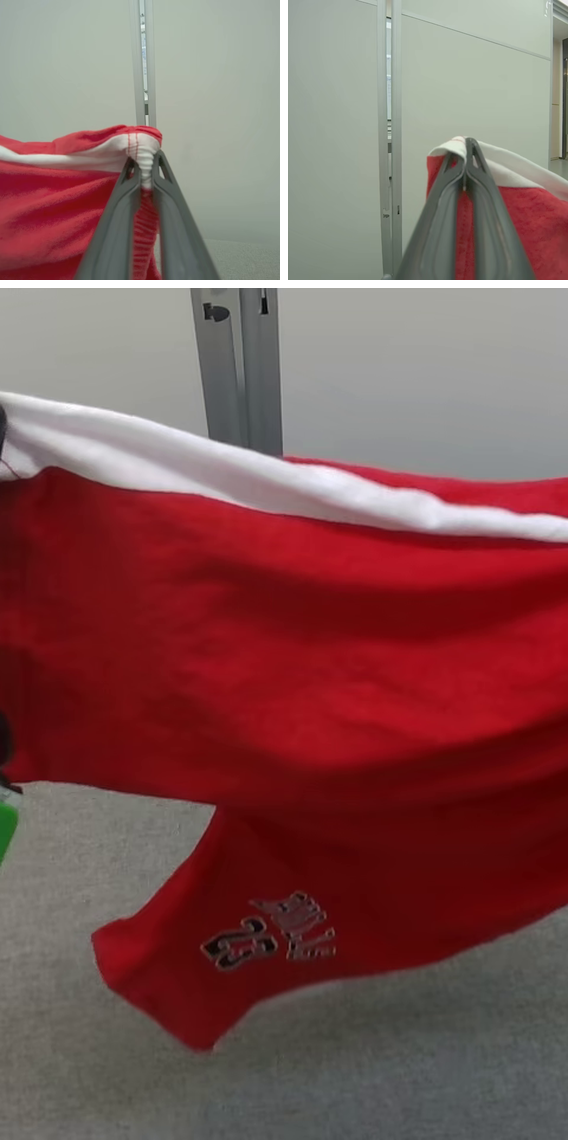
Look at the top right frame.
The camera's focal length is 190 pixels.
Q1. distance from camera to pixel (x=364, y=165)? In metres, please. Leave out the unit.
A1. 0.716

Q2. How far is pixel (x=306, y=80) from where the picture was taken? In metres, please. Leave out the unit.
A2. 0.637

Q3. Need depth of pixel (x=359, y=189) from the camera. In metres, please. Leave out the unit.
A3. 0.715

Q4. how much deeper in the frame is pixel (x=471, y=87) than pixel (x=341, y=245)
In metres, please. Leave out the unit.
A4. 0.179

Q5. Depth to pixel (x=355, y=173), please. In metres, please. Leave out the unit.
A5. 0.707

Q6. How far into the scene is pixel (x=406, y=109), counting from the camera? In metres, please. Leave out the unit.
A6. 0.765

Q7. Distance from pixel (x=471, y=87) to pixel (x=364, y=165)? In metres, please. Leave out the unit.
A7. 0.575

